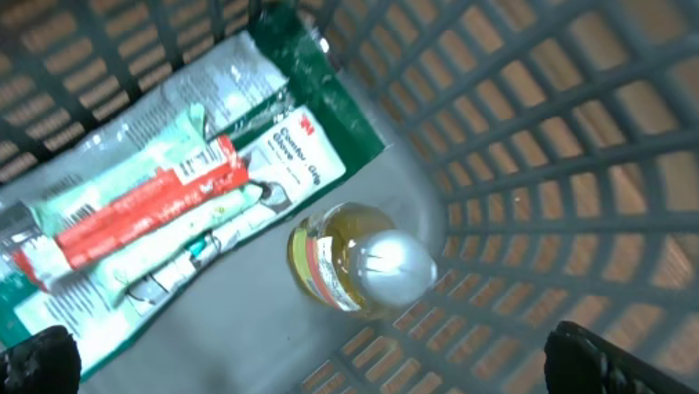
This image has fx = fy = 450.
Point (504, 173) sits 28.5 cm from the camera.
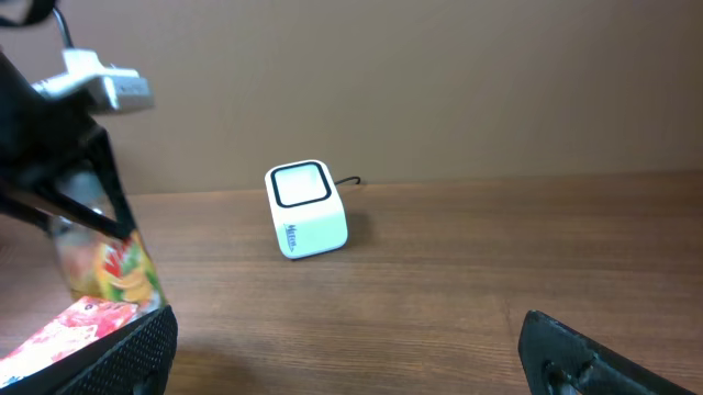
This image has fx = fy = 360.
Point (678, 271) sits 35.4 cm from the camera.
